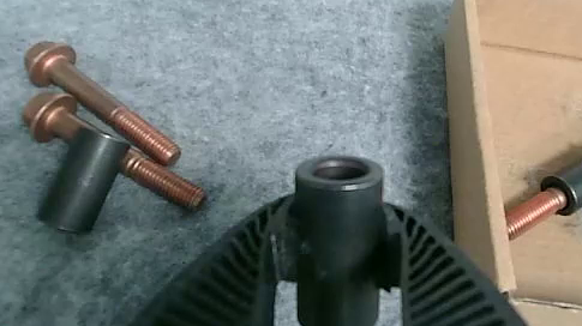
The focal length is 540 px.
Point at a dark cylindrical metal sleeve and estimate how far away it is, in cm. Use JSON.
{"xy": [76, 194], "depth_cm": 17.9}
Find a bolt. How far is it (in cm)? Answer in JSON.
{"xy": [49, 61], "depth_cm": 21.3}
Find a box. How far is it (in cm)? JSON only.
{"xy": [556, 67], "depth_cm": 27.8}
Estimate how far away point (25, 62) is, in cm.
21.2
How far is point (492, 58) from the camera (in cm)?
27.4
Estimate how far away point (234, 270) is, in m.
0.096
